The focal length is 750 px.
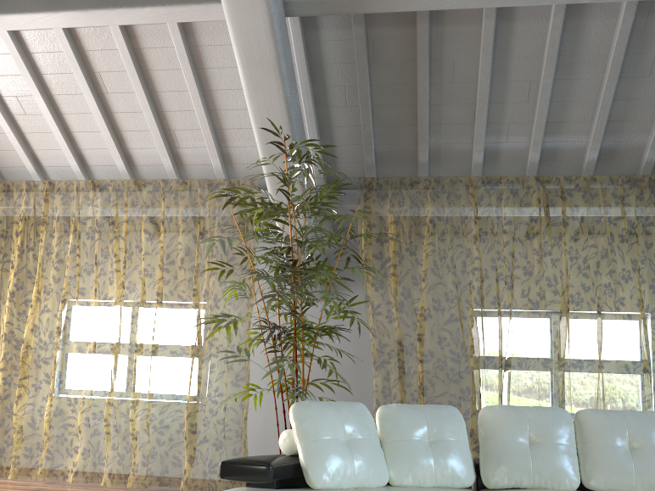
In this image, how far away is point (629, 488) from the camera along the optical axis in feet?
12.0

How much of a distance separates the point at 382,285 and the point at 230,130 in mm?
6905

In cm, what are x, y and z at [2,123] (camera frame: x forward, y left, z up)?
(614, 268, 101)

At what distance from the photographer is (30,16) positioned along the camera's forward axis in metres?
5.01

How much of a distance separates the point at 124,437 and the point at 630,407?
8.61m

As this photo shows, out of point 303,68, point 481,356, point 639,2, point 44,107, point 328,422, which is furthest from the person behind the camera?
point 481,356

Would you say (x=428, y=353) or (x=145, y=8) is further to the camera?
(x=428, y=353)

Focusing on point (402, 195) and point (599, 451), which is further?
point (402, 195)

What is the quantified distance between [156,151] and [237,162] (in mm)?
691

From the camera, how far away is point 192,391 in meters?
19.3

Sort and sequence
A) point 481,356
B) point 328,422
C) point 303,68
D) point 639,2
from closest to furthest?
point 328,422 < point 639,2 < point 303,68 < point 481,356

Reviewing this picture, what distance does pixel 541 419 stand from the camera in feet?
12.7

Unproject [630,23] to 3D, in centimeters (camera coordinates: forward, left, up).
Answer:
(494, -193, 142)

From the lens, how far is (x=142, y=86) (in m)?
5.70

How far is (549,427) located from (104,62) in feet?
13.2

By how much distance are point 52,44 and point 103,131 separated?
840 millimetres

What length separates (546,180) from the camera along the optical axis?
11.8 metres

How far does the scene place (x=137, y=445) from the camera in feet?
43.4

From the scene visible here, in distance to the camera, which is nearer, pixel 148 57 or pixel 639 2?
pixel 639 2

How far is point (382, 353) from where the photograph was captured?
1216 centimetres

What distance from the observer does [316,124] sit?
5862 millimetres

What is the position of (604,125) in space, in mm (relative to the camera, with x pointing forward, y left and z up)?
(5634, -2026, 874)

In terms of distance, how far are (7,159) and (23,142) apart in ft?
1.15
